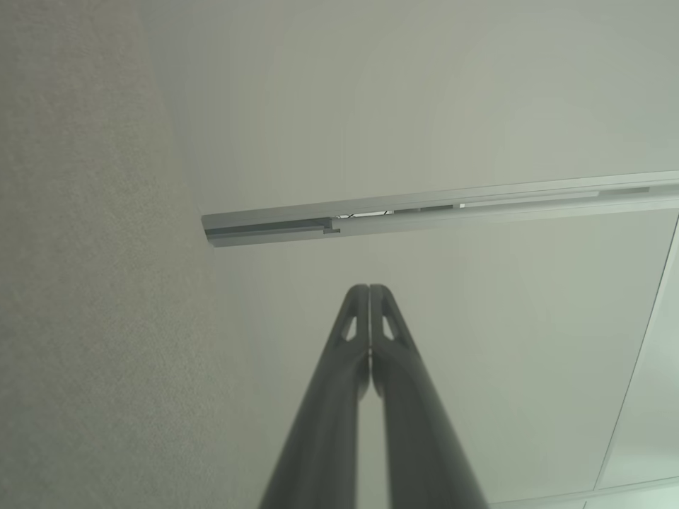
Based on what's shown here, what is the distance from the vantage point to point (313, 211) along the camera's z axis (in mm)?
701

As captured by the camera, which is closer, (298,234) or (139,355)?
(139,355)

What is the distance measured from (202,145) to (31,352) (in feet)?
1.777

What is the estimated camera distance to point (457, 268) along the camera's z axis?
0.763 meters

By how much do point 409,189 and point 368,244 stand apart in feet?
0.472

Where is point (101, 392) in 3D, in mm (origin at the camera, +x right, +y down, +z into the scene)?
(-136, 80, 207)

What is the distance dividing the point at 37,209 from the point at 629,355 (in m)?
1.212

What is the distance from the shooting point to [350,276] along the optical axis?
763 millimetres

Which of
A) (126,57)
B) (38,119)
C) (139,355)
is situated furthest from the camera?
(126,57)

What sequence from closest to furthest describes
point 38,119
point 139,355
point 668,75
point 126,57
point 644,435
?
point 38,119 → point 139,355 → point 126,57 → point 668,75 → point 644,435

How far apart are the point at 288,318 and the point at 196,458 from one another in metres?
0.504

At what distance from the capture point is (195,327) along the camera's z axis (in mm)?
338

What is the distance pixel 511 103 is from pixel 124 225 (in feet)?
2.115

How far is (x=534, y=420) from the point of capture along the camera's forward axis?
3.113 ft

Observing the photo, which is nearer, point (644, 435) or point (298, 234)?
point (298, 234)

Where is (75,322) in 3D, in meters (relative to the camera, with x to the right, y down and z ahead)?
(-0.142, 0.037, 0.197)

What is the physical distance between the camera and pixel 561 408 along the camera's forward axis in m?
0.937

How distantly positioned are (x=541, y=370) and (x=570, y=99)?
2.200ft

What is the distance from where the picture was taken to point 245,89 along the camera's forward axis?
2.001ft

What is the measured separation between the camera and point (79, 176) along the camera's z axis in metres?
0.219

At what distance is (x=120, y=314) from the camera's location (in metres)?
0.234

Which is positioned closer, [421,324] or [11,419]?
[11,419]

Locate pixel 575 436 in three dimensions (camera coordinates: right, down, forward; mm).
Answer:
(733, 568, 982)
